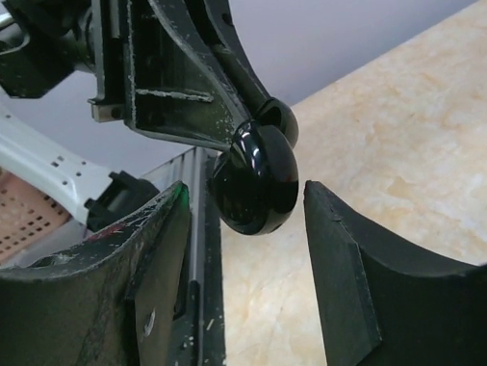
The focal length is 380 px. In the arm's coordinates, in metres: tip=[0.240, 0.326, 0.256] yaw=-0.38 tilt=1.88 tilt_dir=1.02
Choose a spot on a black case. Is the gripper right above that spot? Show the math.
Black case: at (257, 176)
Where the gripper would land: (249, 189)
Error right in the image ≈ 0.009 m
Error up in the image ≈ -0.010 m (measured in the arm's xy plane; from this camera angle, the point appears above the landing spot)
Image right, in the arm's axes = (cos(yaw), sin(yaw)) = (cos(-0.38), sin(-0.38)) = (0.929, -0.371)
Image up, in the arm's axes = (-sin(yaw), cos(yaw)) = (0.371, 0.929)
Move = error right × image right + error up × image up = 0.009 × (0.929, -0.371) + (-0.010) × (0.371, 0.929) = (0.005, -0.013) m
Goal = tip + move = (0.240, 0.326) + (0.005, -0.013) = (0.245, 0.313) m
Length of the move = √(0.005² + (-0.013)²) = 0.014 m
Lined up (within 0.02 m)? 0.014 < 0.02, so yes
